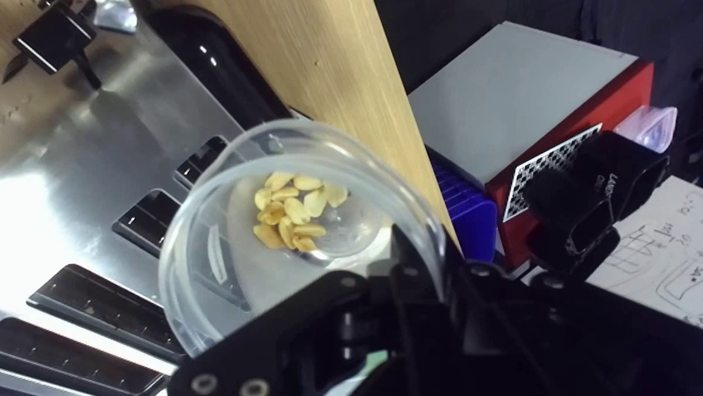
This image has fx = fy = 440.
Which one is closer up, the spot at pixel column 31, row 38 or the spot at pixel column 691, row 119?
The spot at pixel column 31, row 38

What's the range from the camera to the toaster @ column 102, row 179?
Around 243 mm

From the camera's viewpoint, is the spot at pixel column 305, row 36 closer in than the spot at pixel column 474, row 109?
Yes

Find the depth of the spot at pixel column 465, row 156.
Around 1355 mm

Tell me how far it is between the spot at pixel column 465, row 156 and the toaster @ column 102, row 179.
Around 1219 mm

